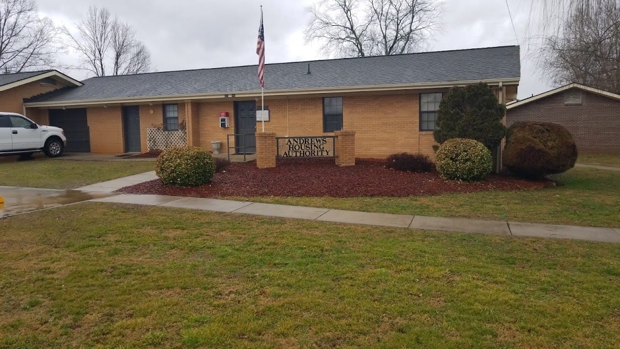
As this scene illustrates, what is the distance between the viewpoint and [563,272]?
4758 mm

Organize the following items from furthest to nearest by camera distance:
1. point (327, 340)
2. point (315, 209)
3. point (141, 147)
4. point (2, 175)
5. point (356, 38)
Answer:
point (356, 38)
point (141, 147)
point (2, 175)
point (315, 209)
point (327, 340)

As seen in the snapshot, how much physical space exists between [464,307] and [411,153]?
11828mm

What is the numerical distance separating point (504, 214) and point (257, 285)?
541 cm

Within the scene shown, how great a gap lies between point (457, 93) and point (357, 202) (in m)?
5.60

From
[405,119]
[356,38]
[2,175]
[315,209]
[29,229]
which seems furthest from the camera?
[356,38]

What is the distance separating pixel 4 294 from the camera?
13.6 ft

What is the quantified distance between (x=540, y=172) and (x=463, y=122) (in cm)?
244

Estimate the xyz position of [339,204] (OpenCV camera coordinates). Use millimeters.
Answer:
(594, 614, 8758)

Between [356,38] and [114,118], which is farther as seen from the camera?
[356,38]

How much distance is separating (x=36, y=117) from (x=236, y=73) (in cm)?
1004

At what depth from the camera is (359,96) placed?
643 inches

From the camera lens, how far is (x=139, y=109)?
64.7 feet

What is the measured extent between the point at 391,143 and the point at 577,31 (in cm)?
847

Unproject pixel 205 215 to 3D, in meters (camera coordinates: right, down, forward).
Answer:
(-1.86, 0.73, 7.67)

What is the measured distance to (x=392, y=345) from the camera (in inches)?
126

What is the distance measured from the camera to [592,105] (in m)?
22.8

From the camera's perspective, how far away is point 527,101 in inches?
926

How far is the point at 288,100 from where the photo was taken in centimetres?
1723

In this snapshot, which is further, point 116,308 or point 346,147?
point 346,147

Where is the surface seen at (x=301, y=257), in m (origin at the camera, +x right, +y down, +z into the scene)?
(-0.11, 1.01, 5.23)

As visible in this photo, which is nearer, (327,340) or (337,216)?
(327,340)

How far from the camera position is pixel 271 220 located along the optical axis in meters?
7.28
